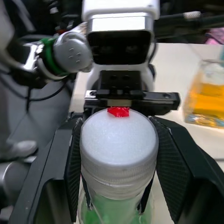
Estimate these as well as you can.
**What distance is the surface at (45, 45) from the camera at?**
0.267 m.

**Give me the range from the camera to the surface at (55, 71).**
0.281 m.

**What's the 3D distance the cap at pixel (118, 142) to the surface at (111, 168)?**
0.012 m.

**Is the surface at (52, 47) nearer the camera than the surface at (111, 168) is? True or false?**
False.

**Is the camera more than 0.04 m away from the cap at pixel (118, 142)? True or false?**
True.

